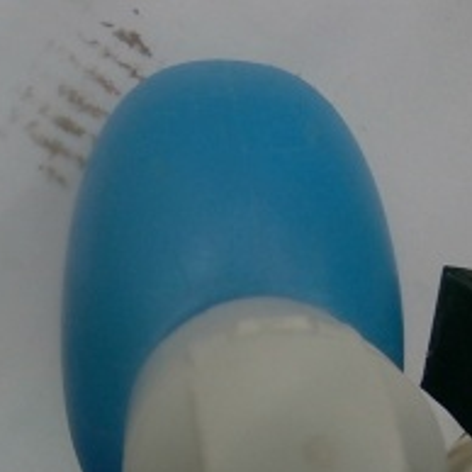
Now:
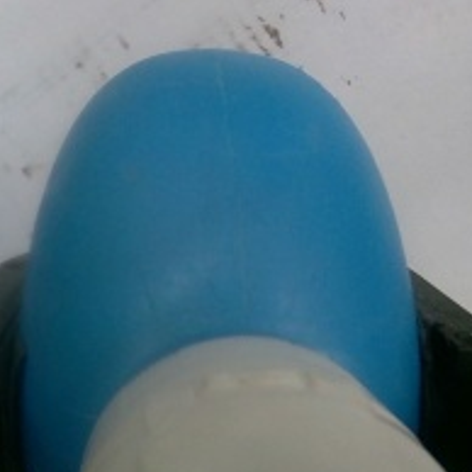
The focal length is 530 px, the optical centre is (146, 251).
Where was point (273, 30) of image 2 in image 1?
[131, 35]
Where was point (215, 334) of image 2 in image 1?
moved
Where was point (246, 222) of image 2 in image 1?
moved
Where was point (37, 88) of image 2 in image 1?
out of view
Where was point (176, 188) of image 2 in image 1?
moved
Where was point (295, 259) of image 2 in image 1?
moved
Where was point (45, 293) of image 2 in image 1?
on the gripper
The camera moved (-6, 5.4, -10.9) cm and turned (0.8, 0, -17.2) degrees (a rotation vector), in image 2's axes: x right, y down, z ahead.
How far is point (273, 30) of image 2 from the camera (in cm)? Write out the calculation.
In image 1: (131, 35)
Lens distortion: small
Corrected for the turn = (131, 35) rotated by (-0.8, 0, 17.2) degrees = (194, 49)
Disparity in x = 194 - 273 = -79 px
Pixels from centre = 194 - 146 = 48 px
Depth = (focal length * move right - pixels from centre * move ahead) / disparity = (530 * (-6) - 48 * (-10.9)) / (-79) = (-3180 - (-523.2)) / (-79) = -2656.8 / (-79) = 33.6 cm
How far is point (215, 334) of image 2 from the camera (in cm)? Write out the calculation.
In image 1: it moved, so can't triangulate
Depth ≈ 7.2 cm
